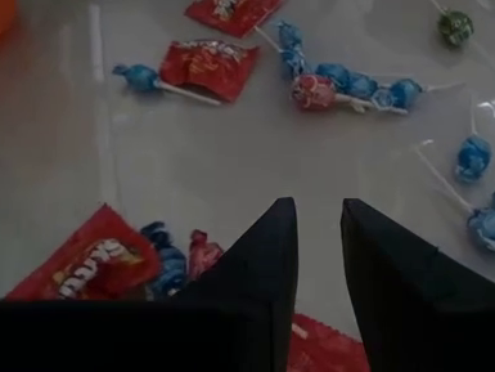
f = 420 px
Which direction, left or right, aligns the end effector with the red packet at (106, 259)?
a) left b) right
a

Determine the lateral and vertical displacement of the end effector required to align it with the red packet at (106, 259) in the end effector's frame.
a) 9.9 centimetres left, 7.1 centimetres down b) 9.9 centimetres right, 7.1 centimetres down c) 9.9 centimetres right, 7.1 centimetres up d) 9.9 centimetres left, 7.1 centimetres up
a

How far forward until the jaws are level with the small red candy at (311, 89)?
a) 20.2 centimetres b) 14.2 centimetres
a

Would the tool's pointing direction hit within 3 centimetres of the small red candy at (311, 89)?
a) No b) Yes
b

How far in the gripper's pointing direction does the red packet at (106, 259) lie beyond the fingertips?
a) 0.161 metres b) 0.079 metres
b

